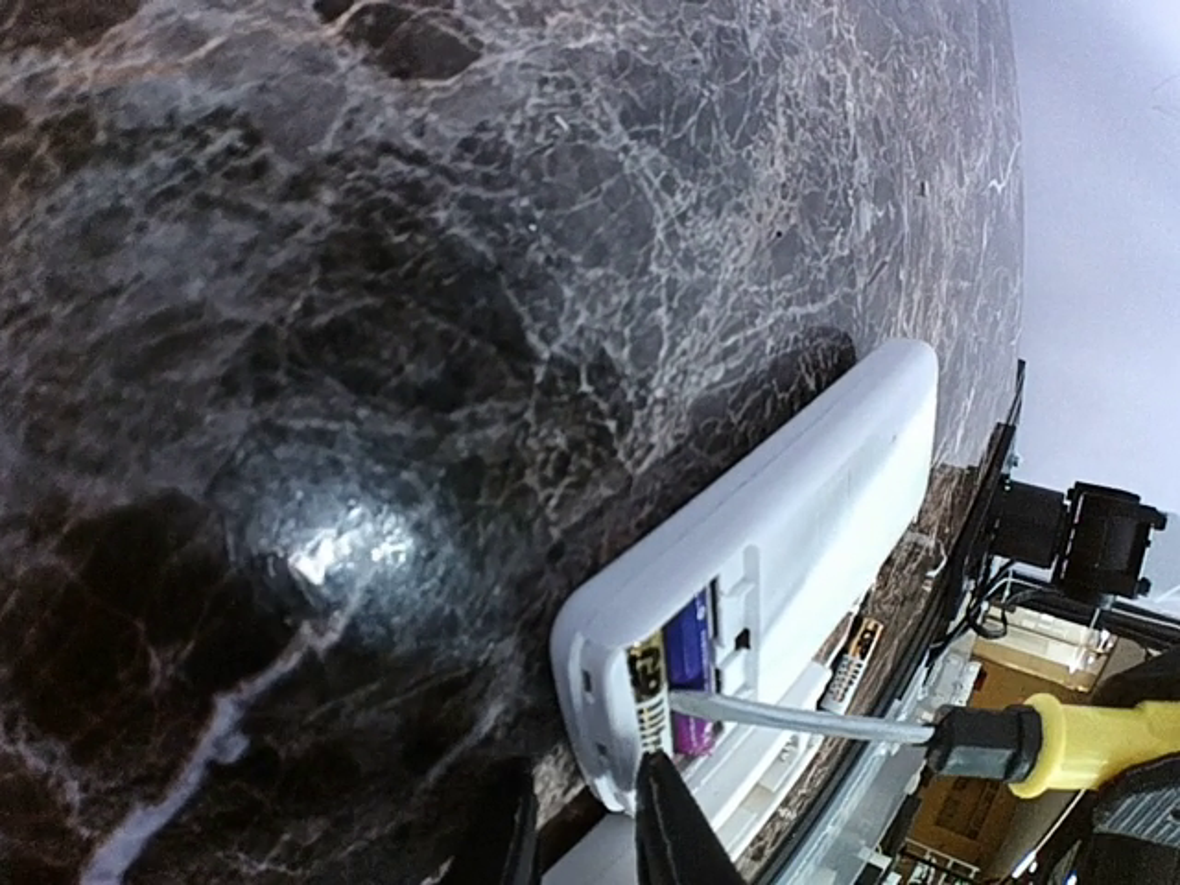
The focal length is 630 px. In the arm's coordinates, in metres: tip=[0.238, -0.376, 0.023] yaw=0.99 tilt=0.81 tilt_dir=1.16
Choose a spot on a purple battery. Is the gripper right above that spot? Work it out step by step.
Purple battery: pixel (686, 635)
Going straight down, the gripper lands at: (550, 753)
Error right in the picture ≈ 0.018 m
Error up in the picture ≈ 0.022 m
Picture right, in the arm's axes = (cos(yaw), sin(yaw)) = (cos(0.99), sin(0.99)) = (0.549, 0.836)
Picture up, in the arm's axes = (-sin(yaw), cos(yaw)) = (-0.836, 0.549)
Move = error right × picture right + error up × picture up = 0.018 × (0.549, 0.836) + 0.022 × (-0.836, 0.549) = (-0.009, 0.027) m
New position = tip + move = (0.238, -0.376) + (-0.009, 0.027) = (0.229, -0.349) m
Length of the move = √((-0.009)² + 0.027²) = 0.028 m
Lined up (within 0.02 m)? 0.028 ≥ 0.02, so no
